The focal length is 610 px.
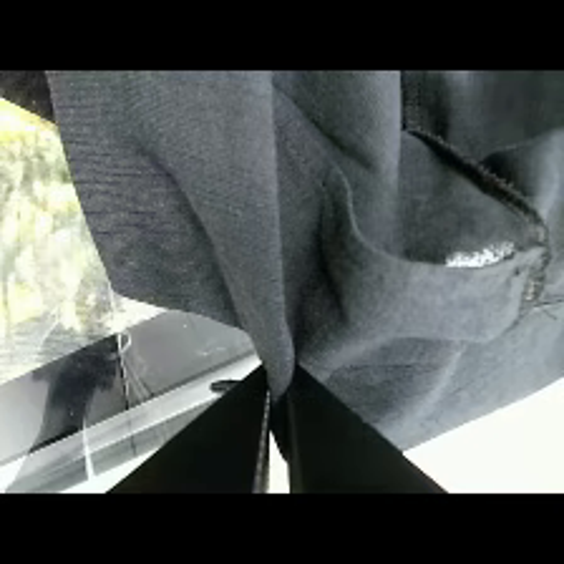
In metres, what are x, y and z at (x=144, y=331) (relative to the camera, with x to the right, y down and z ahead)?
(-0.047, 0.016, 0.243)

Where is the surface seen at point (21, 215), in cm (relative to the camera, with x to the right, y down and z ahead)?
(-8.4, -2.7, 21.1)

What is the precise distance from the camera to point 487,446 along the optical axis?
0.301 m

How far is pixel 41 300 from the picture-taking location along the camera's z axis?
227mm

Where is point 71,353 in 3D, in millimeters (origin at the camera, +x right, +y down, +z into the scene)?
(-76, 25, 240)

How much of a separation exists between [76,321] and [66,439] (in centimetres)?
5.7

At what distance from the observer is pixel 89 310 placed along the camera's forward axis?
0.233 metres

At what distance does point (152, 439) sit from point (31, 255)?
9.7 centimetres

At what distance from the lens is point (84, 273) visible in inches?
8.88

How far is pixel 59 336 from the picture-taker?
23.5 cm

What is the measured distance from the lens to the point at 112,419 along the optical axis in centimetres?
25.7

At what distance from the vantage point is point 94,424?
256 millimetres

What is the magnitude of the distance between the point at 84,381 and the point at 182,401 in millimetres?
42

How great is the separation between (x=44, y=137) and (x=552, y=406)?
0.259 metres

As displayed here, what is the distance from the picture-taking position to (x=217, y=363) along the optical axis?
0.256 m

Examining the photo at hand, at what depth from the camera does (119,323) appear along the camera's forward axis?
238 millimetres

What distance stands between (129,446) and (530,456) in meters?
0.201

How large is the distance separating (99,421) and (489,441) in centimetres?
18.8
